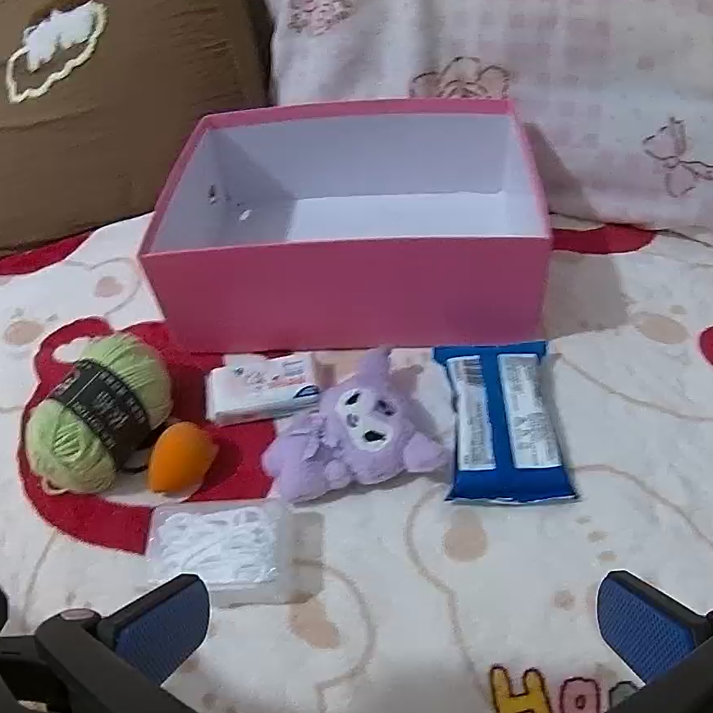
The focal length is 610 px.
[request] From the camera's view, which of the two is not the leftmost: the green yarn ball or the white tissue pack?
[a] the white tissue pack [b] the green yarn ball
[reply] a
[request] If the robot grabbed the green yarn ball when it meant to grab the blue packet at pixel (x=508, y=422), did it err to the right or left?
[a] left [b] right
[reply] a
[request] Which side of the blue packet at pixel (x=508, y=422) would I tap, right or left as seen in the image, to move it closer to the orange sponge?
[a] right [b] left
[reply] a
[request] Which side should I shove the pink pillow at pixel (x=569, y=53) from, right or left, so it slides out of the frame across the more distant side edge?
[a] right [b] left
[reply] a
